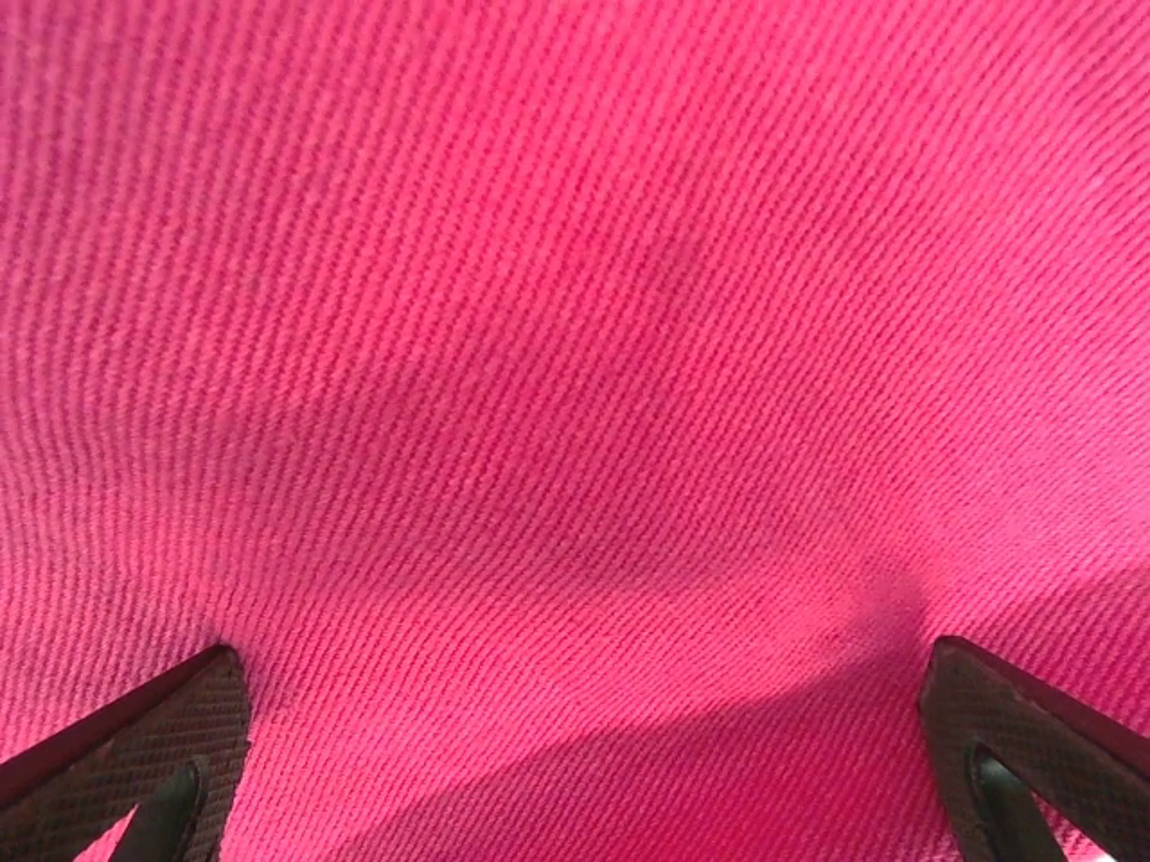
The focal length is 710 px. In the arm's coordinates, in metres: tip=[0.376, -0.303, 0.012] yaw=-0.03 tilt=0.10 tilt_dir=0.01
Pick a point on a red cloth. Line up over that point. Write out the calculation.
Red cloth: at (577, 378)
Going straight down, the gripper lands at: (584, 680)
Offset right in the picture: about 0.000 m
Offset up in the picture: about 0.043 m
Picture right, in the arm's axes = (cos(yaw), sin(yaw)) = (cos(-0.03), sin(-0.03)) = (1.000, -0.030)
Picture up, in the arm's axes = (-sin(yaw), cos(yaw)) = (0.030, 1.000)
Move = offset right * picture right + offset up * picture up = 0.000 * (1.000, -0.030) + 0.043 * (0.030, 1.000) = (0.001, 0.043) m
Target = tip + move = (0.376, -0.303) + (0.001, 0.043) = (0.377, -0.260) m
Length of the move = sqrt(0.001^2 + 0.043^2) = 0.043 m
Lined up to begin with (within 0.02 m)? 0.043 >= 0.02, so no
